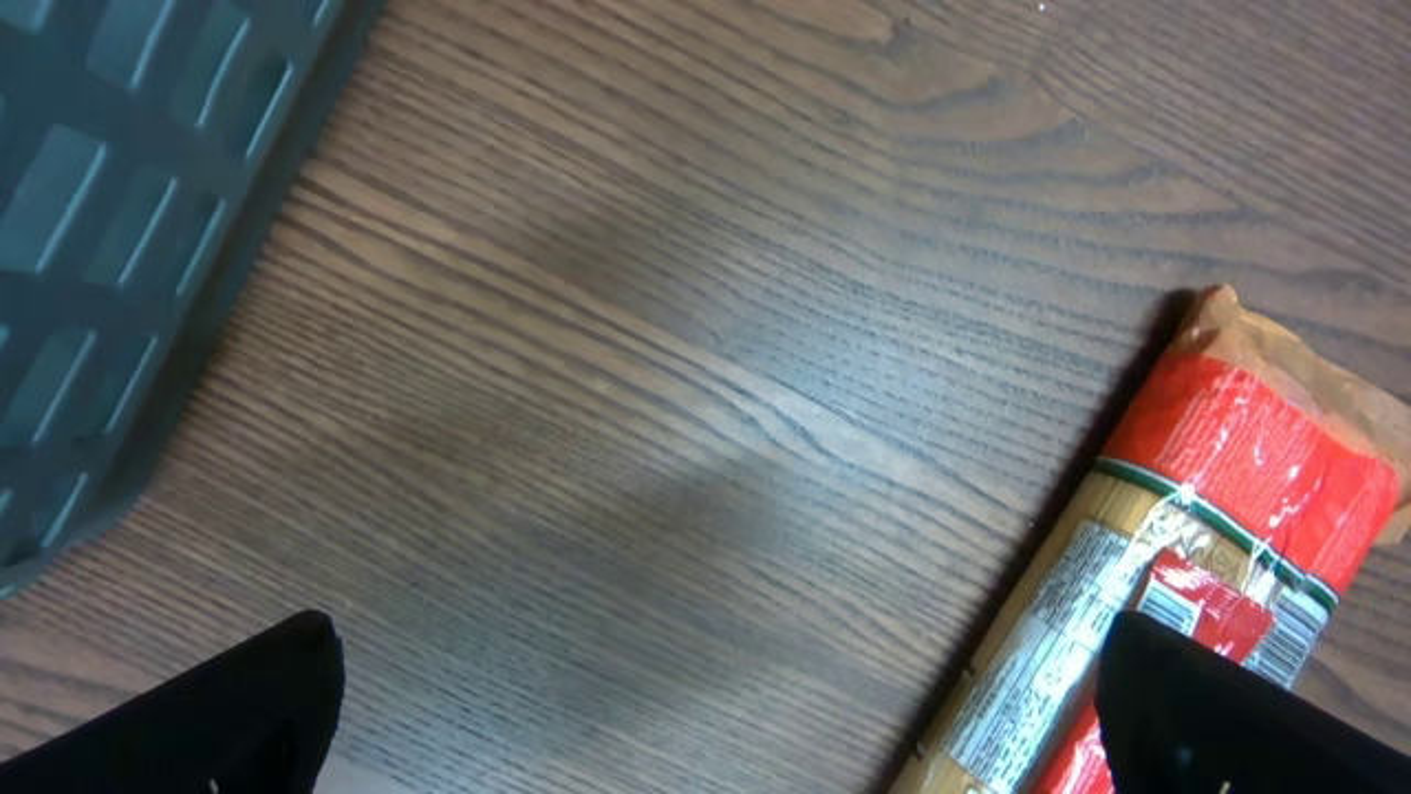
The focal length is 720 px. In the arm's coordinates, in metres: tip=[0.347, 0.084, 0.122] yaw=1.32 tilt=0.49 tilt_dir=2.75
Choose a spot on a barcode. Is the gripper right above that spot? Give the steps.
Barcode: pixel (1286, 647)
Where the gripper would land: (674, 516)
Offset right in the image ≈ 0.179 m
Offset up in the image ≈ -0.034 m
Image right, in the arm's axes = (cos(yaw), sin(yaw)) = (cos(1.32), sin(1.32)) = (0.248, 0.969)
Image up, in the arm's axes = (-sin(yaw), cos(yaw)) = (-0.969, 0.248)
Move = offset right × image right + offset up × image up = 0.179 × (0.248, 0.969) + (-0.034) × (-0.969, 0.248) = (0.077, 0.165) m
New position = tip + move = (0.347, 0.084) + (0.077, 0.165) = (0.424, 0.249) m
Distance to move = √(0.077² + 0.165²) = 0.182 m
Lined up (within 0.02 m)? 0.182 ≥ 0.02, so no
